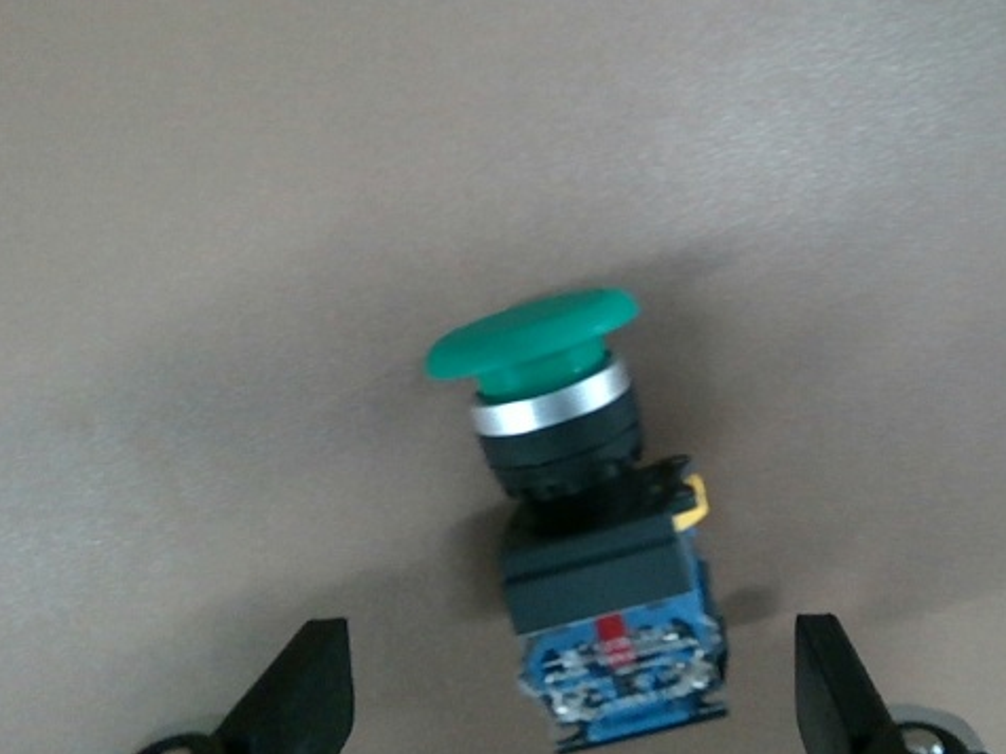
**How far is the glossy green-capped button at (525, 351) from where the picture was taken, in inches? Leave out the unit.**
5.6

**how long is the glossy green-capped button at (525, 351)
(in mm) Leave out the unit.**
38

